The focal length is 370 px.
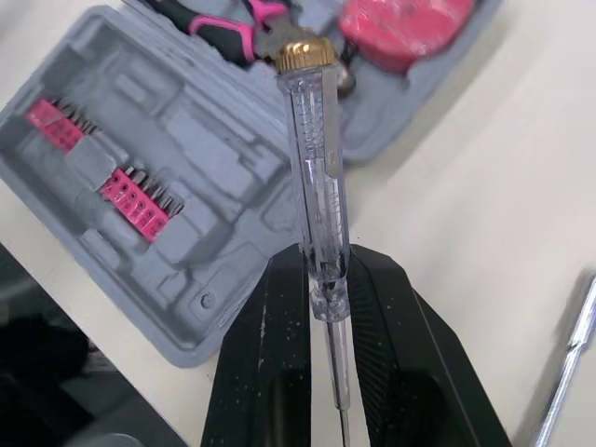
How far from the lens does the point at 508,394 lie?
0.159 m

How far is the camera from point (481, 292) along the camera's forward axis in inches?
6.61

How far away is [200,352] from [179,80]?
145 mm

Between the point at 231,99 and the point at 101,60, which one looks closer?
the point at 231,99

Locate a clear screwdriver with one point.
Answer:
(316, 185)

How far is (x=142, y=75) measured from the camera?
0.215 m

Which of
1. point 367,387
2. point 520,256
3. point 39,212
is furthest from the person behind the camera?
point 39,212

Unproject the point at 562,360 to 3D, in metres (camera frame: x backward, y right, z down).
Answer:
(-0.156, 0.114, 0.058)

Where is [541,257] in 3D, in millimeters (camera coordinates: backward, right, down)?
(-165, 111, 14)

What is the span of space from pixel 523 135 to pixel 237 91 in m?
0.142

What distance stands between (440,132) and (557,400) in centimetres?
13.0

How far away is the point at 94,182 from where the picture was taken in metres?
0.202

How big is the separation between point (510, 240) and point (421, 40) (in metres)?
0.103

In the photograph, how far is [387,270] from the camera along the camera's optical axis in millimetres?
78

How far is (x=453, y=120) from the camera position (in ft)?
0.588

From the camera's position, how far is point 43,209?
21.0 centimetres

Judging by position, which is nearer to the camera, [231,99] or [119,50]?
[231,99]

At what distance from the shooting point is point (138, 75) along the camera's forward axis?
216 mm
